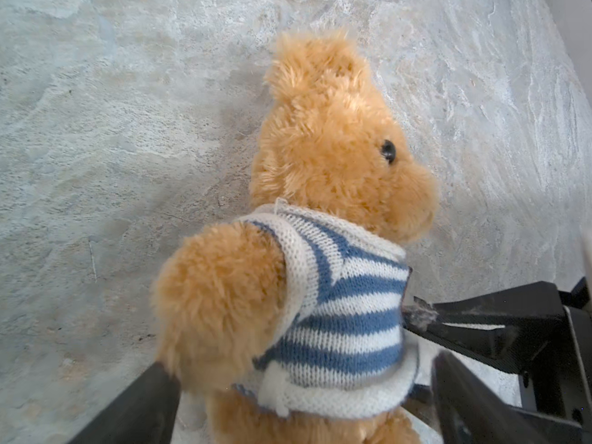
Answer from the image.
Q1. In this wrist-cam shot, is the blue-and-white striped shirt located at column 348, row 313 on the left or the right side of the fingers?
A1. Aligning the TCP with the blue-and-white striped shirt located at column 348, row 313 requires a shift to the right.

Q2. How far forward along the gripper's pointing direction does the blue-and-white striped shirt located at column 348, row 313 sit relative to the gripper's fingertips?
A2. Only counting the approach direction, the blue-and-white striped shirt located at column 348, row 313 is forward of the fingertip plane by 1.4 inches.

